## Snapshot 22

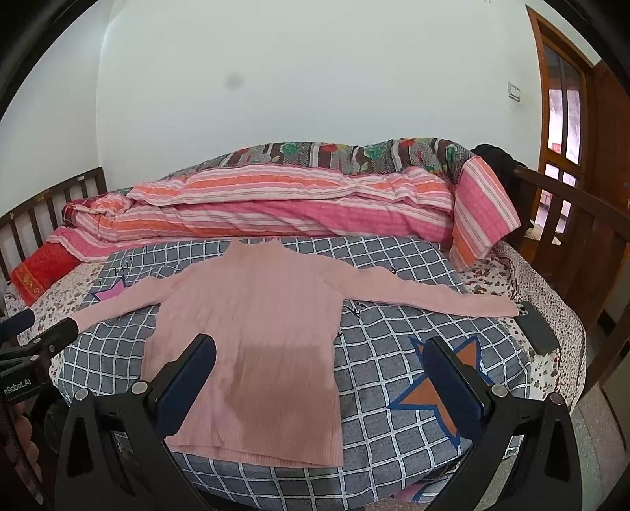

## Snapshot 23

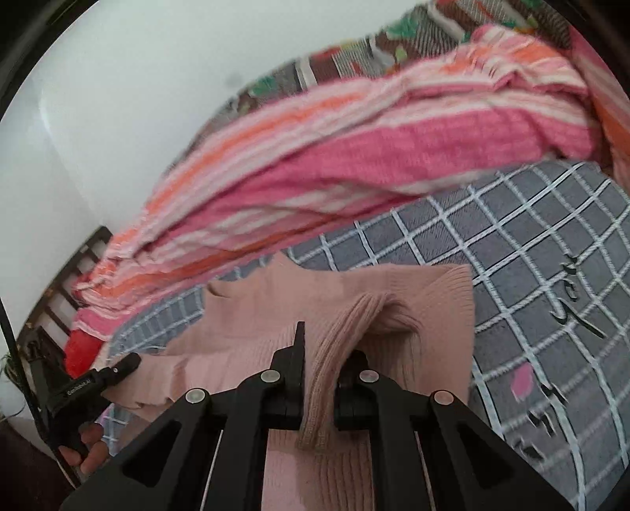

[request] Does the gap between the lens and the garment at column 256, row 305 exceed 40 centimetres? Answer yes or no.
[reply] No
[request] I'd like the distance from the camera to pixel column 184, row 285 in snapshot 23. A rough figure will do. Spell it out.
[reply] Thirty-eight centimetres
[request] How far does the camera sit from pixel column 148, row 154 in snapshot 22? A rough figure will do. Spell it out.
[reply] Eighty-four centimetres
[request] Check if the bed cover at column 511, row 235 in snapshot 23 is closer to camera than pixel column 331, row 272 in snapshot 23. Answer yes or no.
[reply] Yes
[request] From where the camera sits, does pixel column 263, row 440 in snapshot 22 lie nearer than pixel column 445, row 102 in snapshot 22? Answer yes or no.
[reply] Yes
